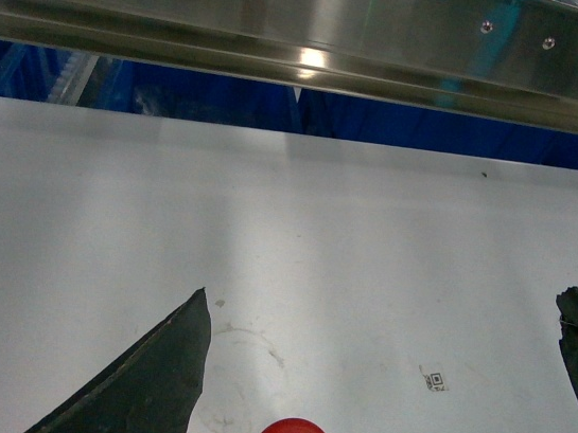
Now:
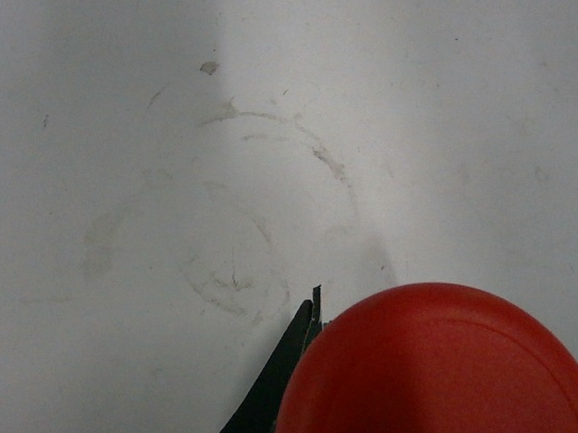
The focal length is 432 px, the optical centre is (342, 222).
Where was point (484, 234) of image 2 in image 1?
[350, 399]
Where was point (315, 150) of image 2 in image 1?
[270, 351]
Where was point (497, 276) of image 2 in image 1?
[355, 422]
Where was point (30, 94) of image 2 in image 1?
[129, 315]
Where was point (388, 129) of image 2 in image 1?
[307, 340]
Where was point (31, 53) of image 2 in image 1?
[131, 292]
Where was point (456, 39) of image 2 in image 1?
[346, 291]
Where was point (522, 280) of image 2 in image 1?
[368, 424]
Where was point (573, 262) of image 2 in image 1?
[394, 415]
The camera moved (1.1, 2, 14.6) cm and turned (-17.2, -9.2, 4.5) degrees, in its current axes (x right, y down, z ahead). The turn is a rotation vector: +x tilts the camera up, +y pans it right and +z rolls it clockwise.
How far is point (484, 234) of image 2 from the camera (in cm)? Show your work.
Same point in image 1: (350, 399)
Lens distortion: small
Corrected for the turn = (350, 399) rotated by (17.2, 9.2, -4.5) degrees = (426, 258)
Shift in x = 426 - 484 = -58 px
Pixels from centre = 426 - 342 = 84 px
Depth = (focal length · move right - pixels from centre · move ahead) / shift = (432 · 1.1 - 84 · 14.6) / (-58) = (475.2 - 1226.4) / (-58) = -751.2 / (-58) = 13.0 cm
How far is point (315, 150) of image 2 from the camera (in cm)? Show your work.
Same point in image 1: (270, 351)
Lens distortion: small
Corrected for the turn = (270, 351) rotated by (17.2, 9.2, -4.5) degrees = (347, 219)
Shift in y = 219 - 150 = 69 px
Pixels from centre = 219 - 222 = -3 px
Depth = (focal length · move down - pixels from centre · move ahead) / shift = (432 · 2 - (-3) · 14.6) / 69 = (864 - (-43.8)) / 69 = 907.8 / 69 = 13.2 cm
